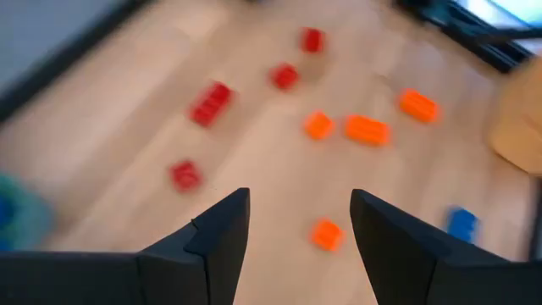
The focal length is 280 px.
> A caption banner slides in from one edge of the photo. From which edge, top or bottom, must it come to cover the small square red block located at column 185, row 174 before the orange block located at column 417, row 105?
bottom
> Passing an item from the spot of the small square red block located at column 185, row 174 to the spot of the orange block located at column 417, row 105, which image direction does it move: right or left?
right
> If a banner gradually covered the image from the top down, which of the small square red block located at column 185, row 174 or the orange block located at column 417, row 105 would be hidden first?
the orange block
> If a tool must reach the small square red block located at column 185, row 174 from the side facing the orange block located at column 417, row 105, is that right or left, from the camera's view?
right
